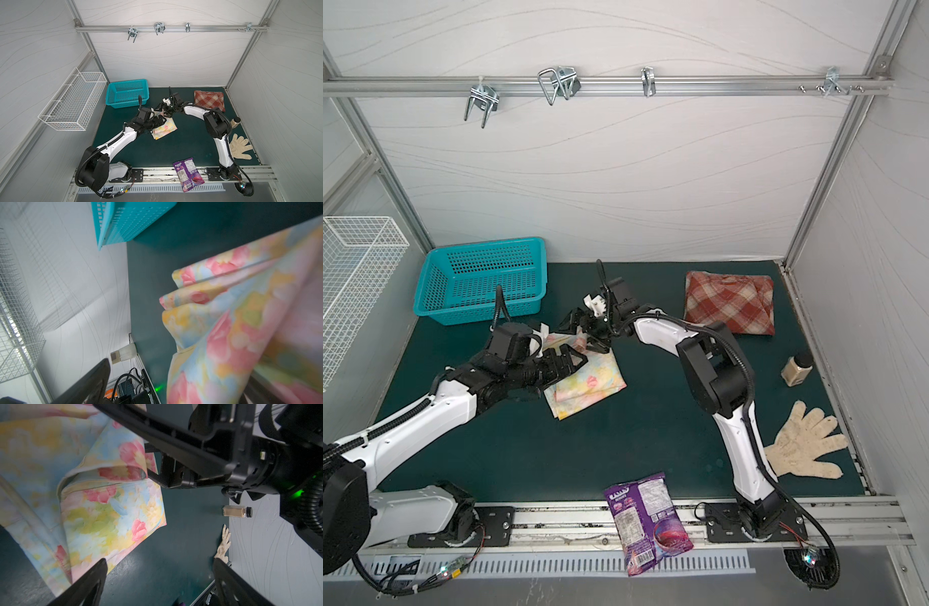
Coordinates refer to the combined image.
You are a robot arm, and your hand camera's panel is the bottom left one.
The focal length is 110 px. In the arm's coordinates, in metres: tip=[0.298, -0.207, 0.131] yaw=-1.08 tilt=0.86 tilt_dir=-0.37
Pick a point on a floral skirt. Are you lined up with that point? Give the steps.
Floral skirt: at (104, 512)
Going straight down, the gripper lands at: (115, 542)
Offset right in the image ≈ -0.016 m
Offset up in the image ≈ 0.040 m
Image right, in the arm's axes = (cos(yaw), sin(yaw)) = (cos(-1.08), sin(-1.08)) = (0.471, -0.882)
Image up, in the arm's axes = (-sin(yaw), cos(yaw)) = (0.882, 0.471)
Move = offset right × image right + offset up × image up = -0.016 × (0.471, -0.882) + 0.040 × (0.882, 0.471) = (0.028, 0.033) m
Goal = tip + move = (0.298, -0.207) + (0.028, 0.033) = (0.326, -0.174) m
Length of the move = √(0.028² + 0.033²) = 0.043 m
Lined up (within 0.02 m)? 0.043 ≥ 0.02, so no
